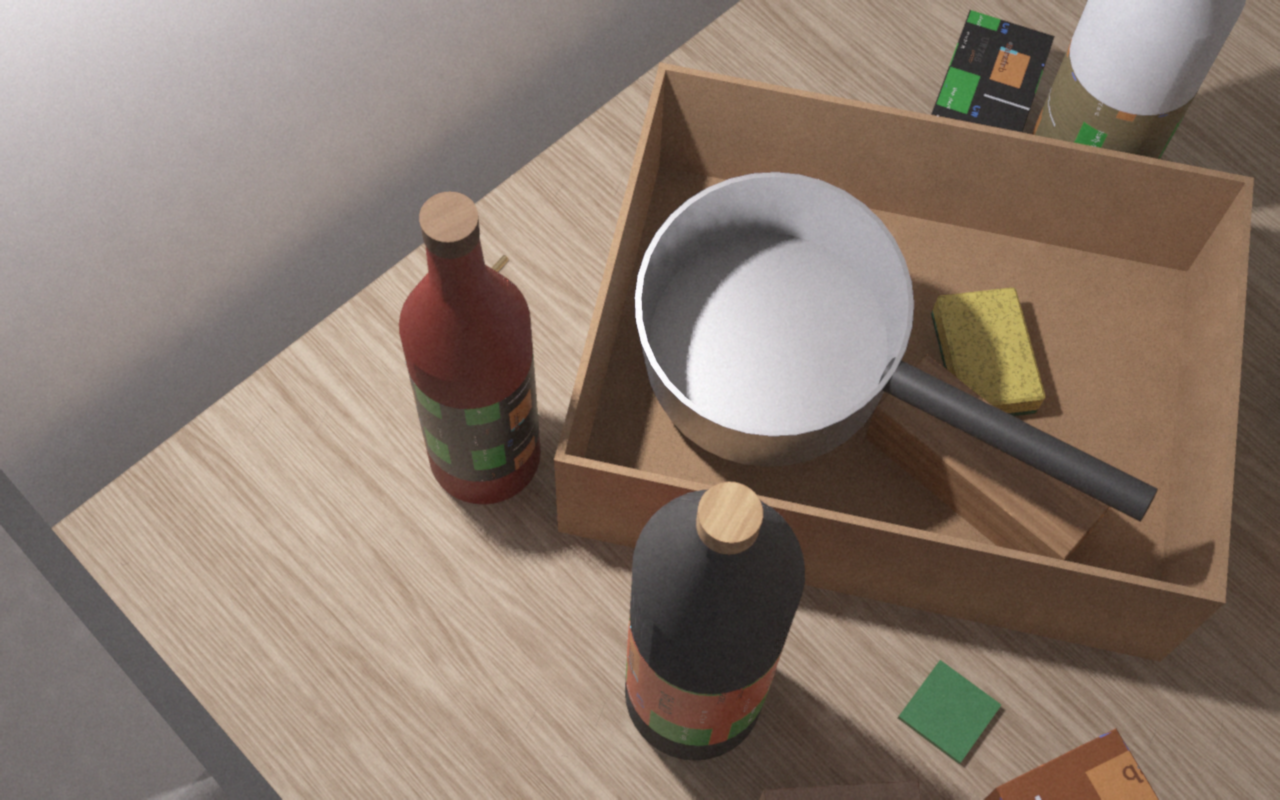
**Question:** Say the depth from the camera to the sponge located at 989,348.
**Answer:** 111.6 cm

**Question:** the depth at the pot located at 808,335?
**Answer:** 108.8 cm

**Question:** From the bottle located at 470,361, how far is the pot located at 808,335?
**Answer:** 27.3 cm

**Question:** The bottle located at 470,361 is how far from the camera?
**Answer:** 91.1 cm

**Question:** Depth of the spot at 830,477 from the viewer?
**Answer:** 110.0 cm

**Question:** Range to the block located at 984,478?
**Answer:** 104.6 cm

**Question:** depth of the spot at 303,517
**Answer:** 108.1 cm

